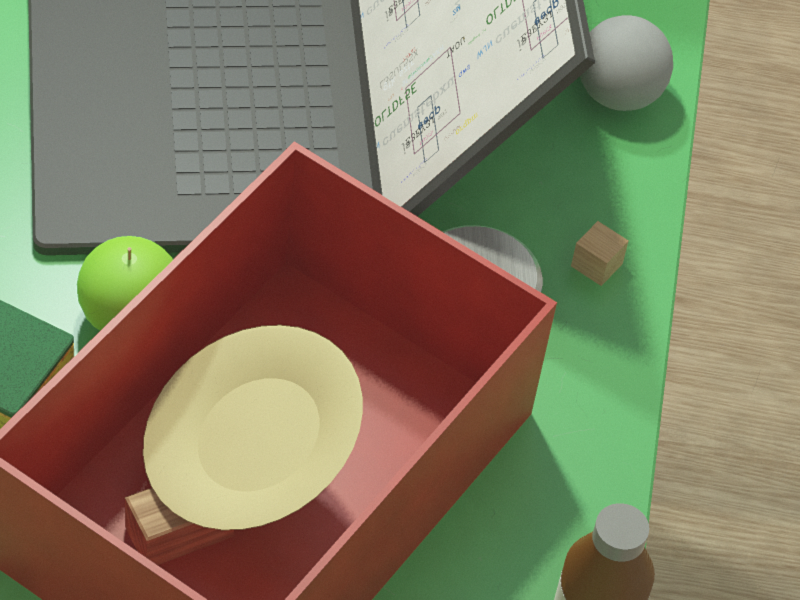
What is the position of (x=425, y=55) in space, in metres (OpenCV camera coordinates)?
(0.017, -0.166, 1.752)

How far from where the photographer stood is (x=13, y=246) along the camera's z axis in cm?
171.3

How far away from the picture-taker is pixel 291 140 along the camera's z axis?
177.3 cm

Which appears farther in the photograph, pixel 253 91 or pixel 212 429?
pixel 253 91

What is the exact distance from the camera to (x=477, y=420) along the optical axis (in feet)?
5.125

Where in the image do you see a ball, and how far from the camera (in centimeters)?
[628, 63], 178.2 centimeters

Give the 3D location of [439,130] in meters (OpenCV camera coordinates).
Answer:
(0.026, -0.112, 1.710)

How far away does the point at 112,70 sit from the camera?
179.8cm

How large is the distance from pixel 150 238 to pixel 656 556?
1.018 m

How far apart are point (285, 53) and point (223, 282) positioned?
0.241 m

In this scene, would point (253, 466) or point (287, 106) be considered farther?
point (287, 106)

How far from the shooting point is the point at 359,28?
6.020ft

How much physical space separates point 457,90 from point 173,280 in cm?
25.5

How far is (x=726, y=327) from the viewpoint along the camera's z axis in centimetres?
277.0

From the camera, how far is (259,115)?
1783mm

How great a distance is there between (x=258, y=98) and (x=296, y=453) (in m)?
0.336

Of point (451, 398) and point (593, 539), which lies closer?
point (593, 539)

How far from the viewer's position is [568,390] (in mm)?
1683
